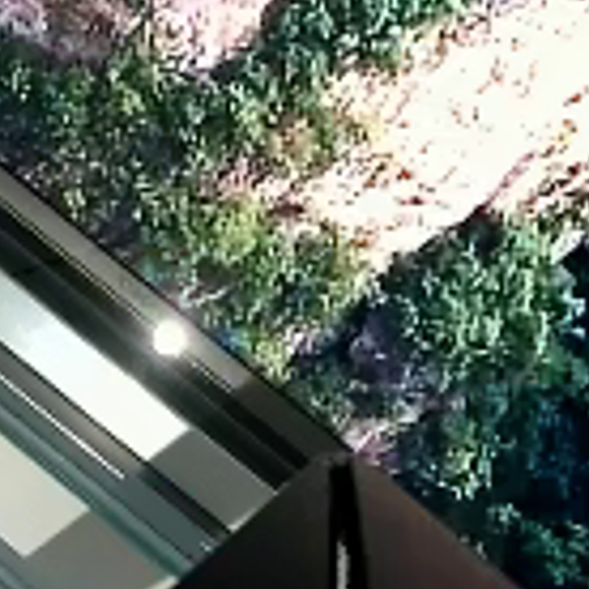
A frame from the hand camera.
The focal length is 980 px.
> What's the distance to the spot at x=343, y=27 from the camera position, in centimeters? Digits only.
29.3
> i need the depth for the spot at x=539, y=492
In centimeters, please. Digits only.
32.8
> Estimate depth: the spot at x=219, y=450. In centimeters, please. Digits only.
33.1
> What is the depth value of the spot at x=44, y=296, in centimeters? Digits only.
32.5
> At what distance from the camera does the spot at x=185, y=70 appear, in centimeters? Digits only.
30.2
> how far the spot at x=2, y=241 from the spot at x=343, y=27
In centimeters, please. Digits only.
12.9
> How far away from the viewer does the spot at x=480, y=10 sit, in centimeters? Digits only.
28.7
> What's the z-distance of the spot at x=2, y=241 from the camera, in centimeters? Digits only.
32.2
